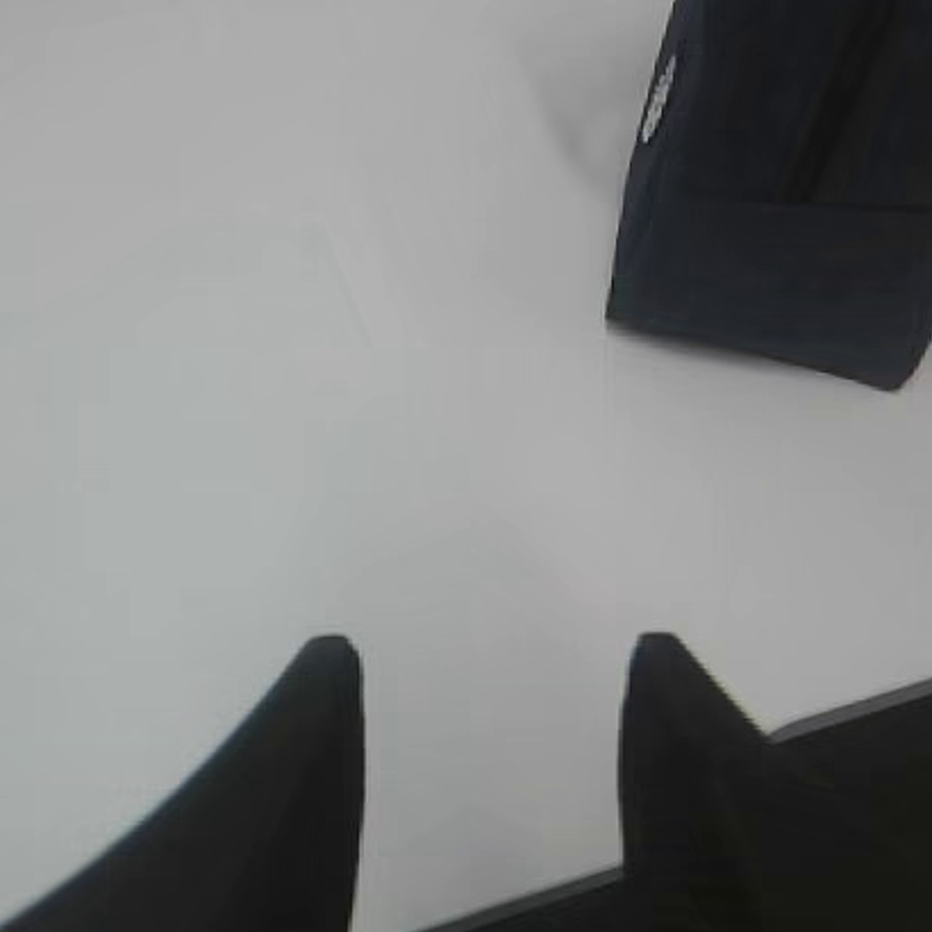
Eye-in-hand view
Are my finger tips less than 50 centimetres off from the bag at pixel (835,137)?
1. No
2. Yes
2
